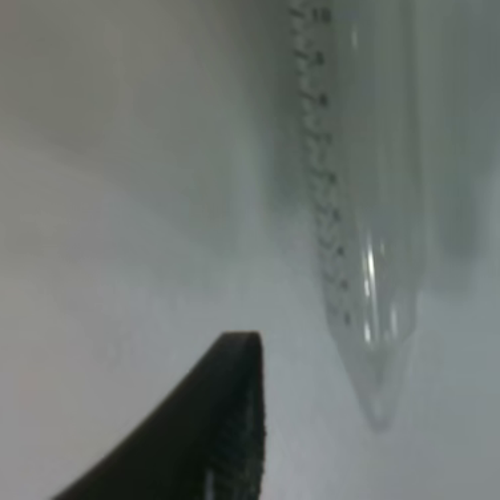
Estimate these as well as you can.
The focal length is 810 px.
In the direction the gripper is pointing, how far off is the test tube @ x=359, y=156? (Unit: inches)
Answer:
1.4 inches
